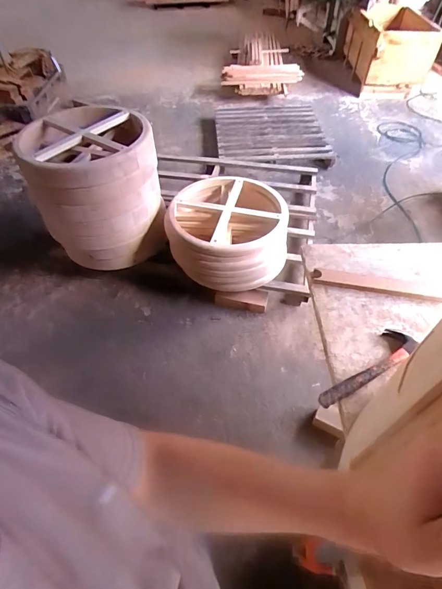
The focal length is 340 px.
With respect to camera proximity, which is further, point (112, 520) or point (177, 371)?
point (177, 371)

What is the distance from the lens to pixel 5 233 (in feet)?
6.271

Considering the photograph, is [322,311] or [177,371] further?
[177,371]

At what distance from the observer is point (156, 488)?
0.359 metres

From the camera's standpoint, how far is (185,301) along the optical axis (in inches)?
70.97

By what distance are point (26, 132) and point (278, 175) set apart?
64.84 inches

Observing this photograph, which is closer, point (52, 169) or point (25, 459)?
point (25, 459)

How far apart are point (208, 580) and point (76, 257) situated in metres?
1.547

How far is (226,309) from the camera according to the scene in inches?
70.88

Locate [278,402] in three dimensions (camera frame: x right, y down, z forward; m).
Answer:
(0.245, 0.461, 1.464)

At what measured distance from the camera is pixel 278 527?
1.015ft

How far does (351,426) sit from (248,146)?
235.6 centimetres

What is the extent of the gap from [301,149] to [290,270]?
4.095 feet

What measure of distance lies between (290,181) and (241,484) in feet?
7.905

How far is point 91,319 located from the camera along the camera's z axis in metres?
1.752

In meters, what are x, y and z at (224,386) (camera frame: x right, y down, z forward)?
(0.015, 0.410, 1.533)

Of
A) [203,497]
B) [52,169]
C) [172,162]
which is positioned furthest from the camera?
[172,162]

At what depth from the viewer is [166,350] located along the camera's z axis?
1.654 meters

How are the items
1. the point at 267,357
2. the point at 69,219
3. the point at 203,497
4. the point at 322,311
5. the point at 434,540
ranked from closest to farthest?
the point at 434,540, the point at 203,497, the point at 322,311, the point at 69,219, the point at 267,357

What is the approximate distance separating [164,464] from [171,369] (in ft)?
4.105

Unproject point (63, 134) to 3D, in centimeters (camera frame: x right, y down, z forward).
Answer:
(-67.4, -68.7, 147.5)

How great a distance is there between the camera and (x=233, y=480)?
33.8 centimetres

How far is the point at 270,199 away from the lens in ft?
5.719
